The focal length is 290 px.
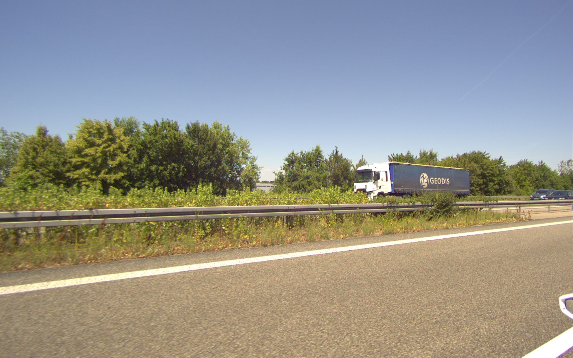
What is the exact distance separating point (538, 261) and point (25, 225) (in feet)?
33.1

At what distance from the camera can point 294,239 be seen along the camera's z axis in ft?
23.8

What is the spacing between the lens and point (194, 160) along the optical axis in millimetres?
29345

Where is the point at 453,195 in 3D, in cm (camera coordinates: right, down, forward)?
(730, 62, 1299)

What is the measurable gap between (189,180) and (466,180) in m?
32.2

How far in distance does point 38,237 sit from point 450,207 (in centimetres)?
1418

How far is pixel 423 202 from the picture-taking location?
1211 cm

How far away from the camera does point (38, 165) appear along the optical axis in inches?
974

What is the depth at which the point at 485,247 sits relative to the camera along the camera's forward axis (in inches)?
268

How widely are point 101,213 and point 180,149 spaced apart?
77.2 ft

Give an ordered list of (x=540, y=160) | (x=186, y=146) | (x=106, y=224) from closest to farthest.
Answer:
(x=106, y=224)
(x=186, y=146)
(x=540, y=160)

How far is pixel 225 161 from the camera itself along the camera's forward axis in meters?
35.2

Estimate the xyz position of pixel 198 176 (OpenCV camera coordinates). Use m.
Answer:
(-9.21, -0.46, 29.99)

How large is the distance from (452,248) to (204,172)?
26958 millimetres

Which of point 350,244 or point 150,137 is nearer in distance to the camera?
point 350,244

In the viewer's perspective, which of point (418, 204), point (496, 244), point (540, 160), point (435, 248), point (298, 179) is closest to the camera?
point (435, 248)

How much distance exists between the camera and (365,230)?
28.1ft

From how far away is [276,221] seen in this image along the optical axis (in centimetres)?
810

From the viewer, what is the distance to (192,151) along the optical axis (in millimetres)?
29863

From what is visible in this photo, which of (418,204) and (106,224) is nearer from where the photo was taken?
(106,224)

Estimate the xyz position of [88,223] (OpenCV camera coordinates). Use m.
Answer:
(-4.31, 0.88, 6.34)

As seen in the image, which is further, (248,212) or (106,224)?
(248,212)

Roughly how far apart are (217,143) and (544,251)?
3069 centimetres
